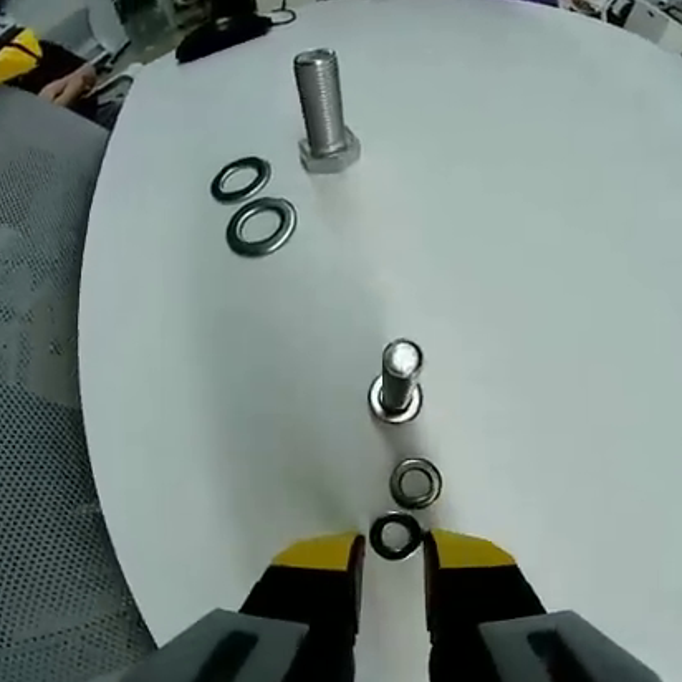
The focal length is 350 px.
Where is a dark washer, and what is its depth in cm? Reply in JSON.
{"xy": [394, 537], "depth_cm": 12.7}
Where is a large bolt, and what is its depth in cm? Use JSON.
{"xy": [320, 106], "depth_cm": 12.4}
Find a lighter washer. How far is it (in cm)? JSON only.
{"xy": [417, 480], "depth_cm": 13.1}
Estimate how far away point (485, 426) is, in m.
0.135
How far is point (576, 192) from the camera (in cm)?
16.1
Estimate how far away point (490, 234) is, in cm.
15.4
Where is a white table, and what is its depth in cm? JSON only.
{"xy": [621, 267], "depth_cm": 15.1}
